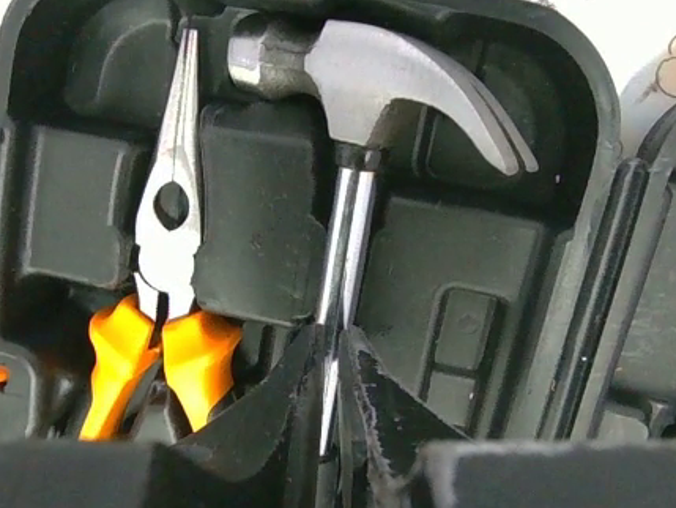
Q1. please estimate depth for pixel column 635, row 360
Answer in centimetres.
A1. 15.8 cm

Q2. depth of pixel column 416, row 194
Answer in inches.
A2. 5.8 in

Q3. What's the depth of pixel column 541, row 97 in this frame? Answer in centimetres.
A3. 15.0 cm

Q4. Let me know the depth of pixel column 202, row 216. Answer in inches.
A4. 6.2 in

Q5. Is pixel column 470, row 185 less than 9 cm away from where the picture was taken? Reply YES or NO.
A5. NO

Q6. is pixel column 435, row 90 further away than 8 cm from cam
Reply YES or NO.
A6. YES

